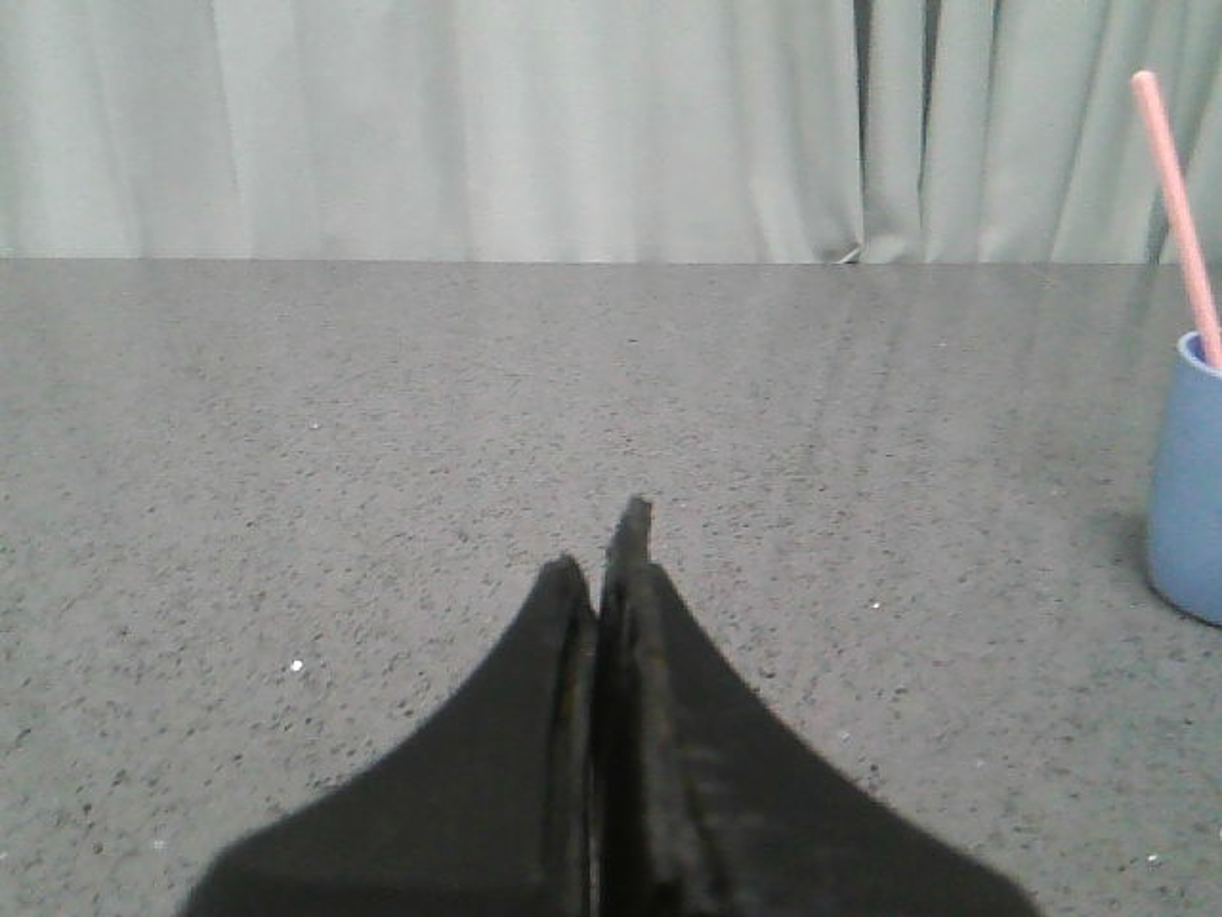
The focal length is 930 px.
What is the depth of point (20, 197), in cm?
75.8
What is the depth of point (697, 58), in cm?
75.1
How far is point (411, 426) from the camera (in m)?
0.519
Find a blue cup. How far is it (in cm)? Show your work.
Pixel: (1186, 495)
Edges: (1184, 335), (1184, 610)
Apparent size = 610 - 335 = 275 px
Physical size ≈ 11.1 cm
Depth = focal length · physical size / apparent size = 930 · 11.1 / 275 = 37.5 cm
